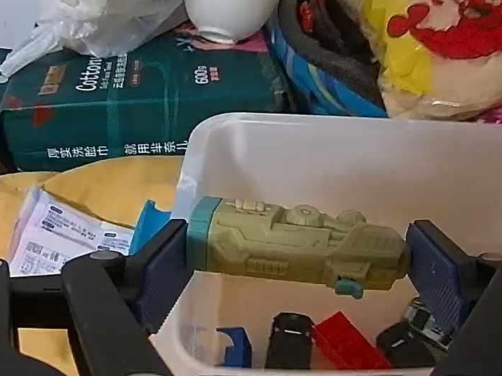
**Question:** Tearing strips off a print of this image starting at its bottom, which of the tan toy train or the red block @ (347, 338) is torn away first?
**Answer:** the red block

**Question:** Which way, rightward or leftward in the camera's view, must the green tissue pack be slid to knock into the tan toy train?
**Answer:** rightward

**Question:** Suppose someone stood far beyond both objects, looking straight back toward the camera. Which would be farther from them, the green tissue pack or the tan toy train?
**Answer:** the tan toy train

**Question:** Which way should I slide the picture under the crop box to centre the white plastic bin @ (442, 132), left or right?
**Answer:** left

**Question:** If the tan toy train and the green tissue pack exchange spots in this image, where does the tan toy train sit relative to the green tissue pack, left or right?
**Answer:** left

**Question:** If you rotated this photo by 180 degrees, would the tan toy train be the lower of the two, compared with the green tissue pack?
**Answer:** no

